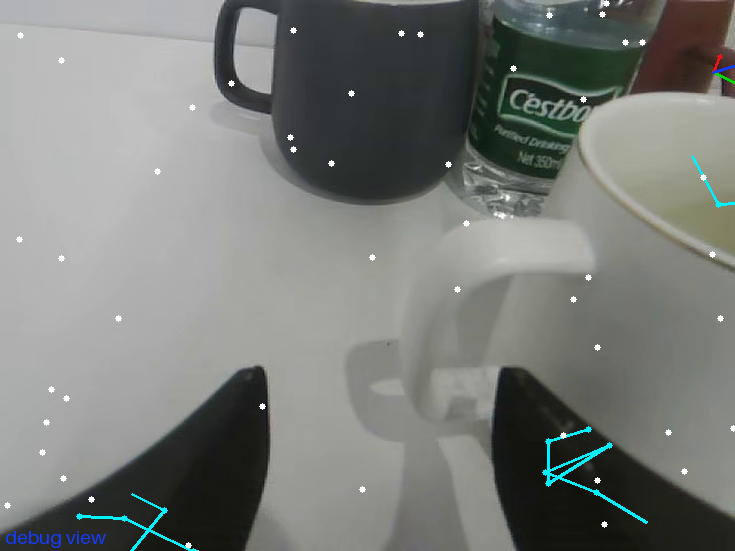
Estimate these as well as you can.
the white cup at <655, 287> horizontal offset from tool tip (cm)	right: 4.8
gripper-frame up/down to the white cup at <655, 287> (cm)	up: 3.2
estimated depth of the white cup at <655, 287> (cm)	9.9
